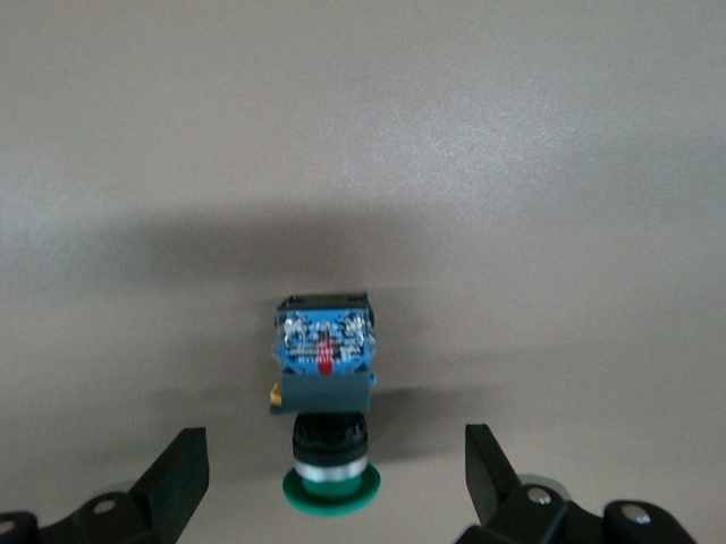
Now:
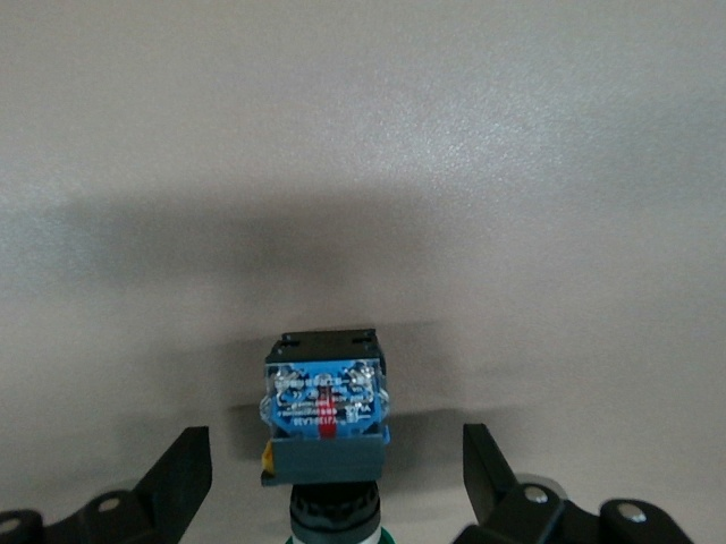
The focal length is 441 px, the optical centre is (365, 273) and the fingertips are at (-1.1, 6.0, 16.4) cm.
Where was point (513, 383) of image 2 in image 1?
[490, 365]
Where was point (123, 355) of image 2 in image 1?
[155, 344]
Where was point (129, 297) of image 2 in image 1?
[158, 299]
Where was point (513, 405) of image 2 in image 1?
[493, 385]
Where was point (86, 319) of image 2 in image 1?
[121, 318]
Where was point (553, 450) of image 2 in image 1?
[530, 426]
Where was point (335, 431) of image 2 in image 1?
[332, 369]
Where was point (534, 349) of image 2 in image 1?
[517, 340]
